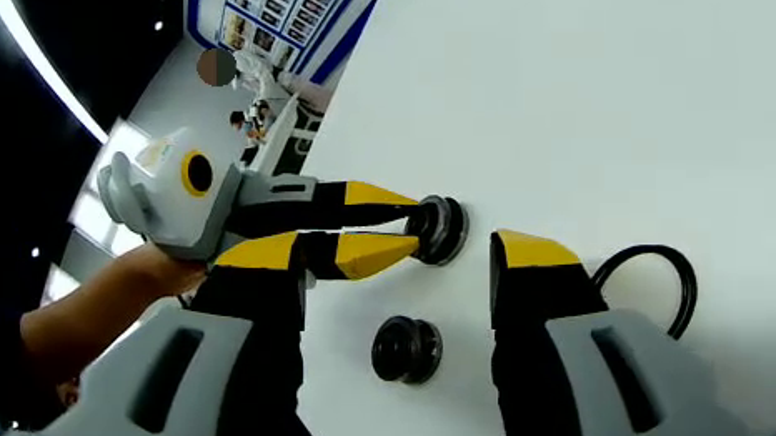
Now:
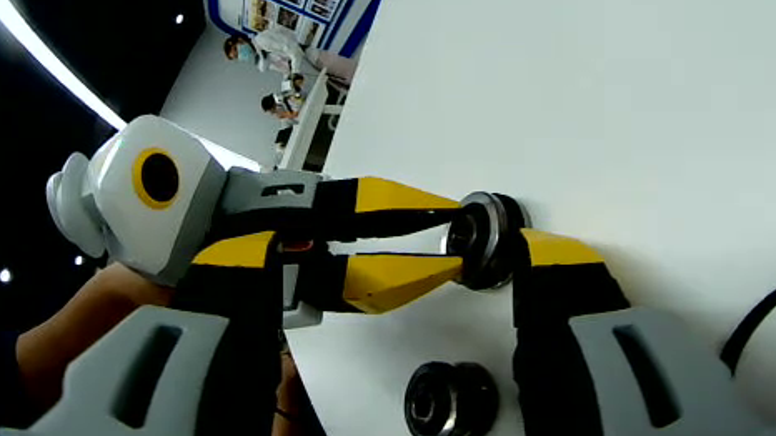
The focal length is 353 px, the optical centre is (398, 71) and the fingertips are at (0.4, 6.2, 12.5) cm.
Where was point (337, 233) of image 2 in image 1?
[330, 218]
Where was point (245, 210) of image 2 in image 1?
[259, 202]
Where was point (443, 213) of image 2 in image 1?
[406, 208]
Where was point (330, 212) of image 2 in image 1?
[325, 204]
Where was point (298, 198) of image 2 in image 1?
[301, 194]
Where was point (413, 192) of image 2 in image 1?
[387, 193]
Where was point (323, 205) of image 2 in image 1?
[320, 199]
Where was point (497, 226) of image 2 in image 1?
[443, 220]
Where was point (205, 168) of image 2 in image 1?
[228, 169]
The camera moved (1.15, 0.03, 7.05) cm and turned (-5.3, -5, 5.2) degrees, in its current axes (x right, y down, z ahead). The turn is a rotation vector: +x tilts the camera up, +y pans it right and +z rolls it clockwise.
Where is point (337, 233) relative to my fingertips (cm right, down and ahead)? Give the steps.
Match in image 1: (330, 218)
Lens distortion: small
Corrected for the turn = (330, 218) rotated by (5.3, 5, -5.2) degrees = (375, 184)
Shift in y = 184 − 233 = -49 px
Pixels from centre = 184 − 71 = 113 px
Depth = (focal length × move down − pixels from centre × move ahead) / shift = (353 × 0.03 − 113 × 7.05) / (-49) = (10.59 − 796.65) / (-49) = -786.06 / (-49) = 16.0 cm
Right of the camera ≈ -3.0 cm
Down from the camera ≈ 8.1 cm
Offset = (right, down, depth) − fingertips = (-3.0, 8.1, 16.0) − (0.4, 6.2, 12.5) = (-3.4, 1.9, 3.5) cm
Is that point where the fingertips would close? no
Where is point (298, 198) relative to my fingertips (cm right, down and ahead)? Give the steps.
Match in image 1: (301, 194)
Lens distortion: small
Corrected for the turn = (301, 194) rotated by (5.3, 5, -5.2) degrees = (345, 163)
Shift in x = 345 − 298 = 47 px
Pixels from centre = 345 − 398 = -53 px
Depth = (focal length × move right − pixels from centre × move ahead) / shift = (353 × 1.15 − (-53) × 7.05) / 47 = (405.95 − (-373.65)) / 47 = 779.6 / 47 = 16.6 cm
Right of the camera ≈ -5.0 cm
Down from the camera ≈ 6.5 cm
Offset = (right, down, depth) − fingertips = (-5.0, 6.5, 16.6) − (0.4, 6.2, 12.5) = (-5.4, 0.3, 4.1) cm
Is that point where the fingertips would close? no
